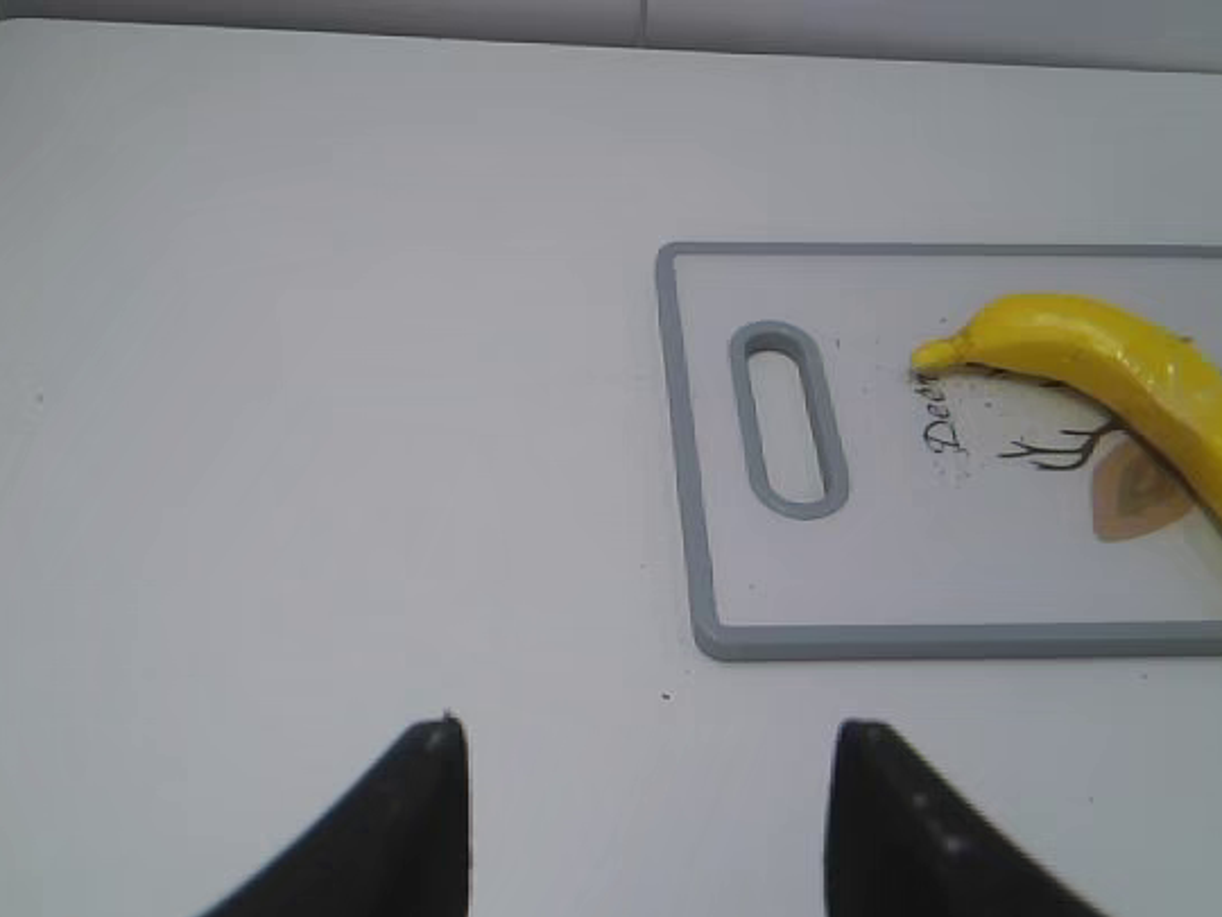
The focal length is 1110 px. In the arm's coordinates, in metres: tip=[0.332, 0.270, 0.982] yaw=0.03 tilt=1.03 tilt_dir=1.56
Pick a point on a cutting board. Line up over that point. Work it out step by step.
Cutting board: pixel (725, 612)
Where the gripper would land: below the picture
Error right in the picture ~ 0.049 m
Error up in the picture ~ 0.172 m
Picture right, in the arm's axes = (cos(yaw), sin(yaw)) = (cos(0.03), sin(0.03)) = (1.000, 0.030)
Picture up, in the arm's axes = (-sin(yaw), cos(yaw)) = (-0.030, 1.000)
Move = error right * picture right + error up * picture up = 0.049 * (1.000, 0.030) + 0.172 * (-0.030, 1.000) = (0.044, 0.173) m
Goal = tip + move = (0.332, 0.270) + (0.044, 0.173) = (0.376, 0.443) m
Distance to move = sqrt(0.044**2 + 0.173**2) = 0.179 m
Lined up to begin with (within 0.02 m)? 0.179 >= 0.02, so no
